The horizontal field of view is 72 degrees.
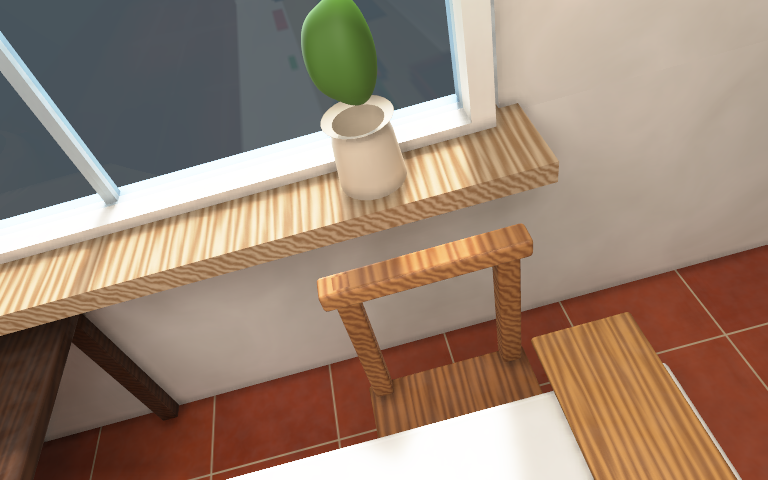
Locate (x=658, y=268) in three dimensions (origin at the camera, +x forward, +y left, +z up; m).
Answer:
(1.949, -1.018, -0.106)

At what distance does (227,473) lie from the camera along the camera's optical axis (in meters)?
1.778

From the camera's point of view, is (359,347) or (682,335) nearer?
(359,347)

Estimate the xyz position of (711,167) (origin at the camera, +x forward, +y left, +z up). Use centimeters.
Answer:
(161.9, -100.9, 22.3)

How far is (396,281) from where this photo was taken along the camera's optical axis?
103.4 cm

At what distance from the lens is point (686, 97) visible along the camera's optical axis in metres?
1.410

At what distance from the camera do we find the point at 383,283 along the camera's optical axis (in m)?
1.032

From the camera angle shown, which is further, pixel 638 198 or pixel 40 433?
pixel 638 198

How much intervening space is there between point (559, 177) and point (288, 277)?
0.862 m

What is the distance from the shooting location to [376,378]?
1285mm

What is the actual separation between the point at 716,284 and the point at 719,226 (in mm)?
219

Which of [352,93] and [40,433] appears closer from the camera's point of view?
[352,93]

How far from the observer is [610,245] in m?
1.799

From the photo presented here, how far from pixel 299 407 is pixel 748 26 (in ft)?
5.751

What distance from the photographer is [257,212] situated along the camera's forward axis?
4.038 feet

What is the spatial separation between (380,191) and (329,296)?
0.276m

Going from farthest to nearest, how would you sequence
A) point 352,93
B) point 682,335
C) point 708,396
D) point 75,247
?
1. point 682,335
2. point 708,396
3. point 75,247
4. point 352,93

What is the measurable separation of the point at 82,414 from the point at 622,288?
204.7 centimetres

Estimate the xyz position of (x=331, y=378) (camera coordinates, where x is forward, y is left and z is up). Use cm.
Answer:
(194.7, 19.5, -51.3)

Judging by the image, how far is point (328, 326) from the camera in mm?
1825

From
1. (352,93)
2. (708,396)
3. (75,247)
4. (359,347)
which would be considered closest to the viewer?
(352,93)

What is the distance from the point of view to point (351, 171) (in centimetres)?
114.0

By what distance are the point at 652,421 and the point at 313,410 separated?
4.129 feet
